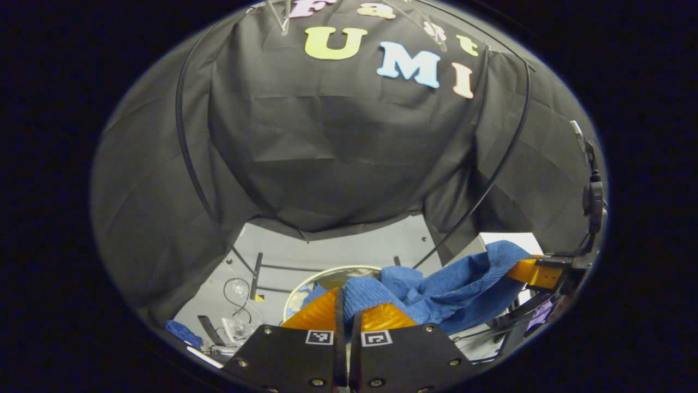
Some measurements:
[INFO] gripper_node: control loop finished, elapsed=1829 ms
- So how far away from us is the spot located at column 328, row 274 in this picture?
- 0.431m.
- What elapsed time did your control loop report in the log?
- 1829 ms
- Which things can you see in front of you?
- I can see blue fabric, orange gripper fingers, a round container, a black cloth backdrop, colourful letters and a pale surface with some cables on it.
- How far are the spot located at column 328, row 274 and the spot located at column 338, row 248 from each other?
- 0.538m.
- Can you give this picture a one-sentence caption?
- A gripper with orange fingers holds bunched blue fabric in front of a black cloth backdrop.
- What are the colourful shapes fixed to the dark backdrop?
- Cut-out letters
